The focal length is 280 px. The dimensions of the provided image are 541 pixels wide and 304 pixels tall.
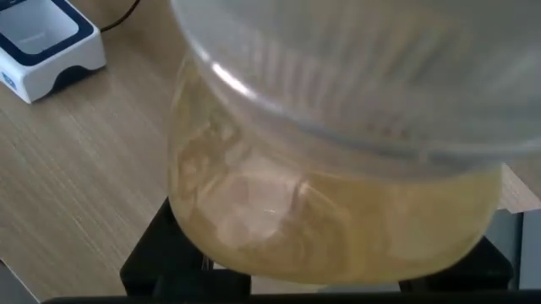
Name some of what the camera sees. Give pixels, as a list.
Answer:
- bottle [338,169]

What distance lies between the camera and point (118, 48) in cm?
41.7

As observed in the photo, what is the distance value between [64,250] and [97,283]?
50 mm

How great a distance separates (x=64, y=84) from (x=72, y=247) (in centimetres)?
20.6

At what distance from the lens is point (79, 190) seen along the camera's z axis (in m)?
0.323

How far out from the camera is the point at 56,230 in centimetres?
29.9

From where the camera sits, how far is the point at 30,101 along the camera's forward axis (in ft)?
1.079

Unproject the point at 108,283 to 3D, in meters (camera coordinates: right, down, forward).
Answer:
(-0.177, 0.147, 0.301)

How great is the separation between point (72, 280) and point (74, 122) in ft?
0.621

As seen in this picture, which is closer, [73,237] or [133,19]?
[73,237]

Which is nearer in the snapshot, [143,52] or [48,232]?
[48,232]

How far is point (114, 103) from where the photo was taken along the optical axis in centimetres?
38.1

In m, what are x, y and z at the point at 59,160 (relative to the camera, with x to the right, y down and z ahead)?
(-0.250, 0.011, 0.326)

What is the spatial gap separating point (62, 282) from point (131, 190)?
115mm

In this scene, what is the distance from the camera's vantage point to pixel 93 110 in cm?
36.5

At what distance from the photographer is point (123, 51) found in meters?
0.419

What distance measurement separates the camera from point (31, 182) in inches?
12.05
